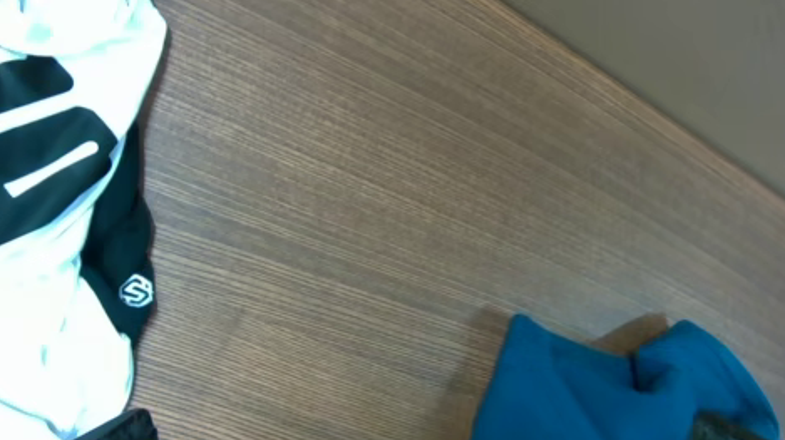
[INFO] the cloth at pixel (29, 25) left/right of gripper: Left.
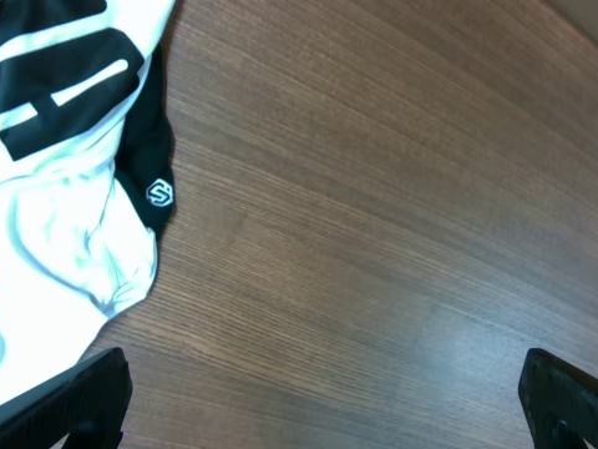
[INFO] the cloth at pixel (51, 195) left/right of gripper: Left.
